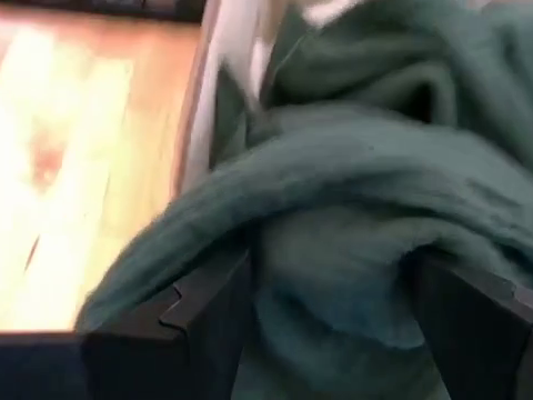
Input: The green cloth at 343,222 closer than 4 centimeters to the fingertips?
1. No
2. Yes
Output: 2.
